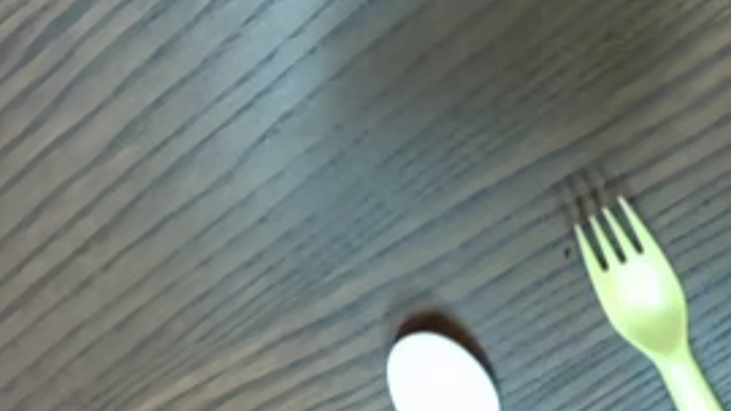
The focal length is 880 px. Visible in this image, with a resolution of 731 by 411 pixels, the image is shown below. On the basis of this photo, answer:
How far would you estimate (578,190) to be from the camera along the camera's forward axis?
27.3cm

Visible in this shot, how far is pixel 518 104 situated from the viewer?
26.6cm

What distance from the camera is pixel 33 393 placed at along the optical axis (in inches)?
12.35

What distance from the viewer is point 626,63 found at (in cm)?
25.9

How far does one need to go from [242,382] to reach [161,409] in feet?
0.100

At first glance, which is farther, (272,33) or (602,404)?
(602,404)

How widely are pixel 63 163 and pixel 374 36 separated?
4.22 inches

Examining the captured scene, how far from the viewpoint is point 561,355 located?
0.955ft

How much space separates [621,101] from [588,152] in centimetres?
1.9

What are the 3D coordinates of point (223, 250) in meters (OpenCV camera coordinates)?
(-0.045, 0.014, 0.291)

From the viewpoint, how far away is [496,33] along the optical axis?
0.261 m

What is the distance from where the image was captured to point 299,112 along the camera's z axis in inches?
10.79

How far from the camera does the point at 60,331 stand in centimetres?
30.5

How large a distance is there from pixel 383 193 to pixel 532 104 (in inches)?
2.15

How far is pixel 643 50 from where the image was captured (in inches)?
10.14

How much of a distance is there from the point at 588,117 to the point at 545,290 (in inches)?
2.32

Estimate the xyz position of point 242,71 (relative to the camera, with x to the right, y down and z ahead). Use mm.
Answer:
(-37, -41, 272)

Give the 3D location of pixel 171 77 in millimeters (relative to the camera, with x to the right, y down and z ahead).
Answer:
(-58, -40, 274)

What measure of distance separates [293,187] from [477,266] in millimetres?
64
